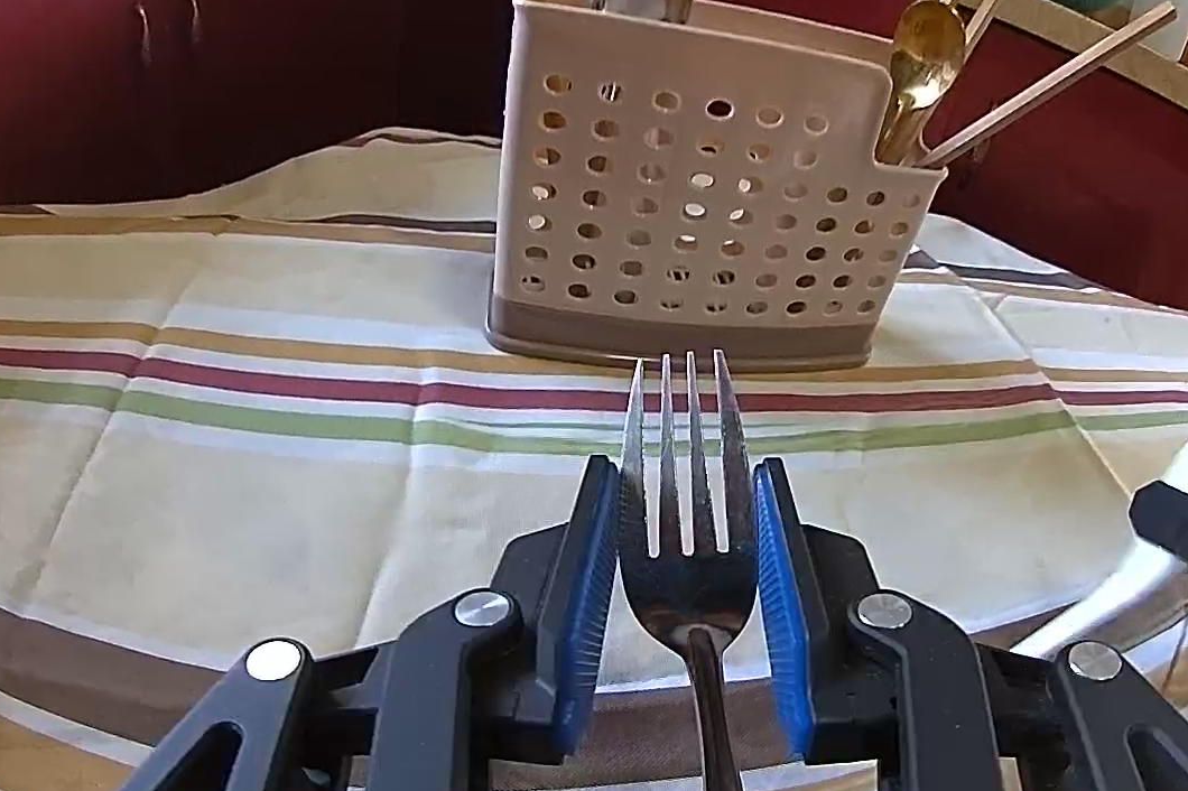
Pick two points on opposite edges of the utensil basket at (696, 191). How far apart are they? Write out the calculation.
Actual size ≈ 14.8 cm
Edges: (707, 353), (734, 6)
Apparent size = √((734 - 707)² + (353 - 6)²) = 348 px
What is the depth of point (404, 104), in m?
0.904
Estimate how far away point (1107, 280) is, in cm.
68.1
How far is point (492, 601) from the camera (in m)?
0.077
